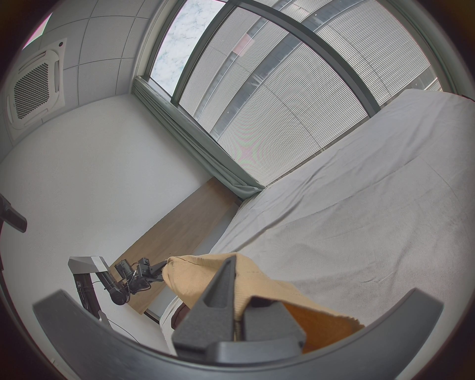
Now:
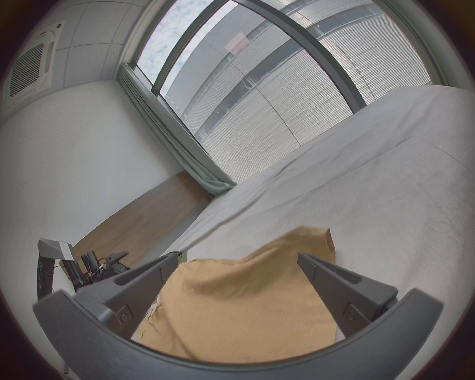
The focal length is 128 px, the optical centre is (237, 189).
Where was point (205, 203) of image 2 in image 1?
[235, 207]
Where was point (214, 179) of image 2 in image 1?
[243, 184]
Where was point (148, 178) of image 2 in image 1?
[181, 188]
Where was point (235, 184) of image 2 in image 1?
[263, 187]
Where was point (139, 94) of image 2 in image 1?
[159, 106]
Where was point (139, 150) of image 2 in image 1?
[169, 161]
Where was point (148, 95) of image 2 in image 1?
[169, 107]
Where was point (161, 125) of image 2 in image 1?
[187, 136]
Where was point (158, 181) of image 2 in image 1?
[191, 190]
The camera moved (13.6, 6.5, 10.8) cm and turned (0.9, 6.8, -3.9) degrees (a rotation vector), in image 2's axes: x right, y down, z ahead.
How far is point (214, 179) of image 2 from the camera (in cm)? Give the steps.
In image 1: (243, 184)
Lens distortion: small
Without the rotation = (243, 184) rotated by (-0.9, -6.8, 3.9) degrees = (228, 186)
Disparity in x = 228 - 214 = 14 px
Pixels from centre = 228 - 237 = -9 px
Depth = (focal length * move right - pixels from centre * move ahead) / disparity = (128 * 13.6 - (-9) * 10.8) / 14 = (1740.8 - (-97.2)) / 14 = 1838 / 14 = 131.3 cm
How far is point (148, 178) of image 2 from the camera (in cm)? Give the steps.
In image 1: (181, 188)
Lens distortion: too large to triangulate
Estimated depth ~ 108.2 cm
